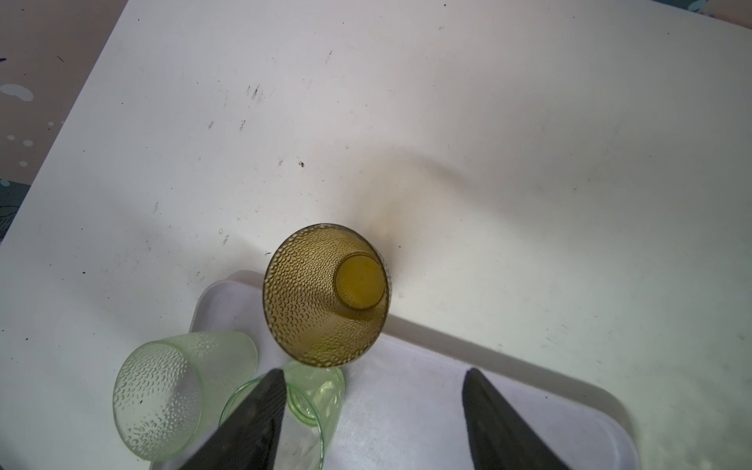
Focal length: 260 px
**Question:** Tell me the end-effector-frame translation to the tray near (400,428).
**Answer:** 0.9in to the right, then 6.1in down, then 2.7in forward.

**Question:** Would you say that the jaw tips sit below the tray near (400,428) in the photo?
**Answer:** No.

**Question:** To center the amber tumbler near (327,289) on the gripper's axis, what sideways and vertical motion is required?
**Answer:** 1.6in to the left, then 2.4in down.

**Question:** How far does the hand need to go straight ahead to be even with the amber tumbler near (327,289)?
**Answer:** 5.0in.

